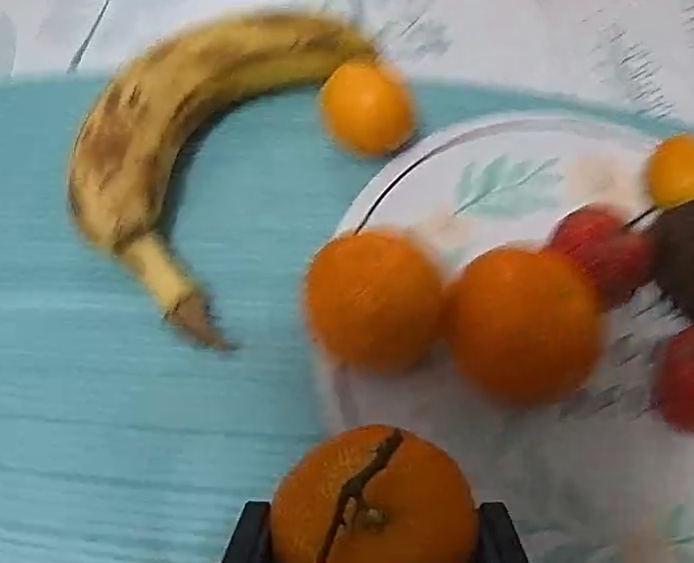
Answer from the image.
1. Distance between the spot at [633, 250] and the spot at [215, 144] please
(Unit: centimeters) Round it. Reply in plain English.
Approximately 15 cm.
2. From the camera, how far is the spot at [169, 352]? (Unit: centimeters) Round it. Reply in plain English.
Looks like 18 cm.
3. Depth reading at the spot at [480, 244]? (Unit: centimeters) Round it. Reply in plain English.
Looks like 20 cm.
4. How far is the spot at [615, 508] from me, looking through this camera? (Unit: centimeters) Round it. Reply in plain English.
Depth: 16 cm.
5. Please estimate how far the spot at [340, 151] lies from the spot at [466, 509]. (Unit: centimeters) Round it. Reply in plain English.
Somewhere around 15 cm.
